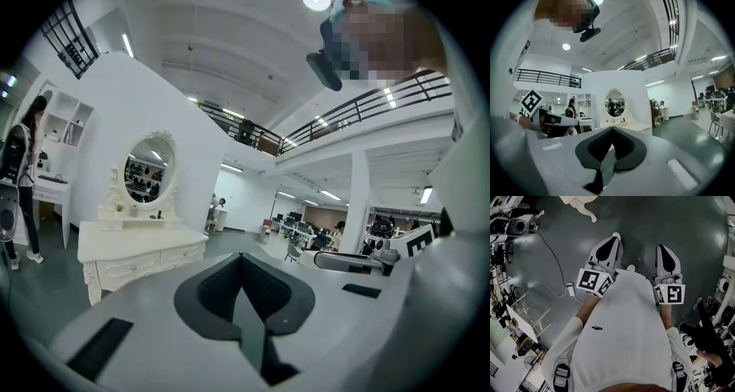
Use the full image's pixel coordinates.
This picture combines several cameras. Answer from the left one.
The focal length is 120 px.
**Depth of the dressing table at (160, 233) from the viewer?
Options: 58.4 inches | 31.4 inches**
31.4 inches

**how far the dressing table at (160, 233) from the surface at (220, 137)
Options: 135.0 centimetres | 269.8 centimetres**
135.0 centimetres

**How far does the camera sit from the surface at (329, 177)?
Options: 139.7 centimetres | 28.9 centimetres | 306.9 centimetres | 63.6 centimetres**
306.9 centimetres

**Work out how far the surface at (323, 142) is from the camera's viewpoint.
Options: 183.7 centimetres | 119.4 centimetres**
183.7 centimetres

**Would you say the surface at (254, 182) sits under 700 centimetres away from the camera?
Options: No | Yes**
Yes

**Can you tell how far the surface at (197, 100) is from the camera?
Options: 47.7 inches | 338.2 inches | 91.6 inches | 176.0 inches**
176.0 inches

